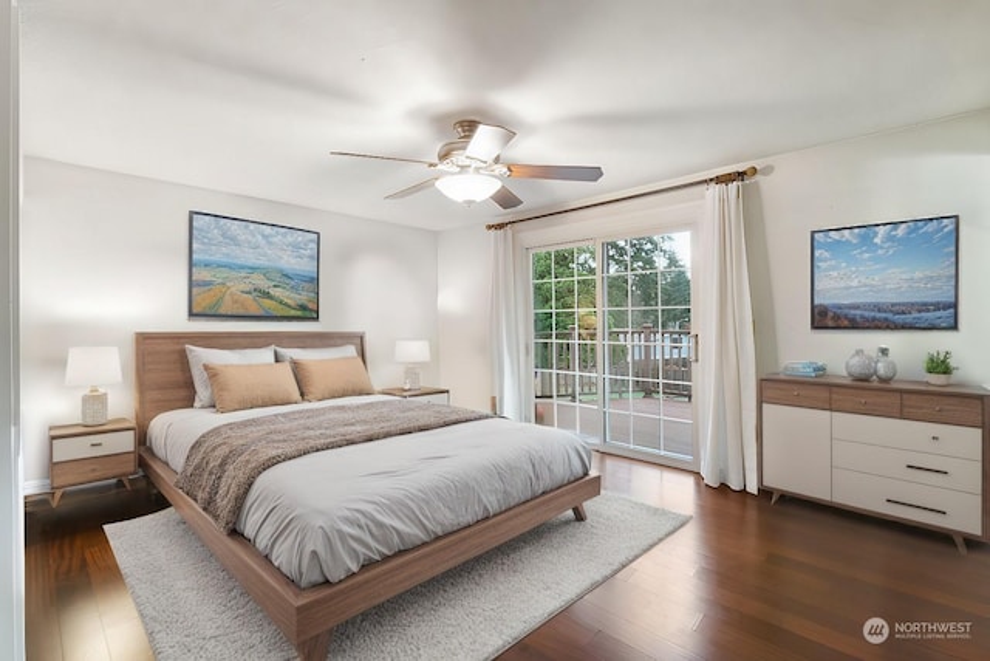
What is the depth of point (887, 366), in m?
2.963
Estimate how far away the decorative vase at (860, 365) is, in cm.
303.1
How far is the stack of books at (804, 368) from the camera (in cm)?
324.6
